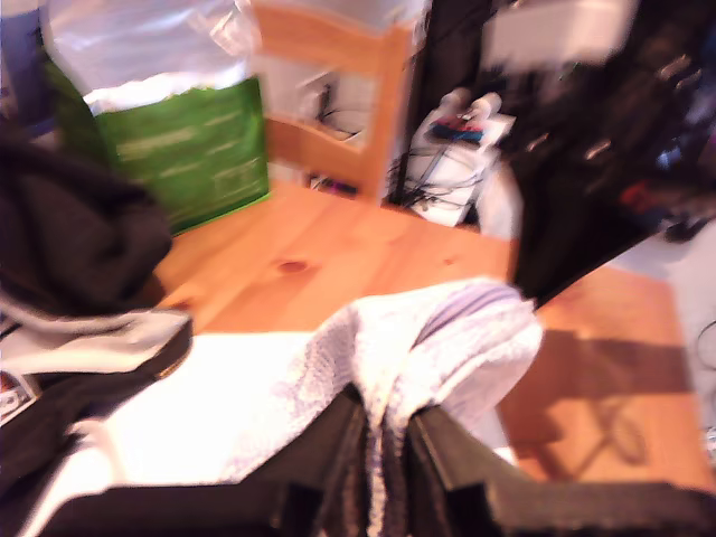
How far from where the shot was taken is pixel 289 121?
0.68 meters

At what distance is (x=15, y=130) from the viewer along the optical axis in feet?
1.15

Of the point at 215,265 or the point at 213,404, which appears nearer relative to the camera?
the point at 213,404

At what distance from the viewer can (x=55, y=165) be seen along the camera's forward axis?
360 mm

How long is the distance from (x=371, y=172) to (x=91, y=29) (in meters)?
0.34

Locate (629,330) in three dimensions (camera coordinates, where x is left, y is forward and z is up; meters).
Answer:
(-0.233, 0.449, -0.049)

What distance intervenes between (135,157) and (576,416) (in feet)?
1.29

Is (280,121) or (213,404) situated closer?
(213,404)

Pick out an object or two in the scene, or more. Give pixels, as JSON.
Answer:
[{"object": "fabric", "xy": [425, 348]}]

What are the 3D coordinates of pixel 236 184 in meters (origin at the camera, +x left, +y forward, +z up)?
(0.132, 0.519, 0.093)

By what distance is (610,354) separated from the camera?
42.1cm

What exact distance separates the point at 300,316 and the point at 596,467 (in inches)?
9.37

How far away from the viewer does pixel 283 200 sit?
57.1 centimetres

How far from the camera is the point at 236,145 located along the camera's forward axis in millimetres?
496

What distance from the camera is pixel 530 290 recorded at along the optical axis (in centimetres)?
29.6

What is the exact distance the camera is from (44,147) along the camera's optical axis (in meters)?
0.36

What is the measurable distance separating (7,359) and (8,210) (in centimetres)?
10.0

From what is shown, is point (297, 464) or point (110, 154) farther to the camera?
point (110, 154)
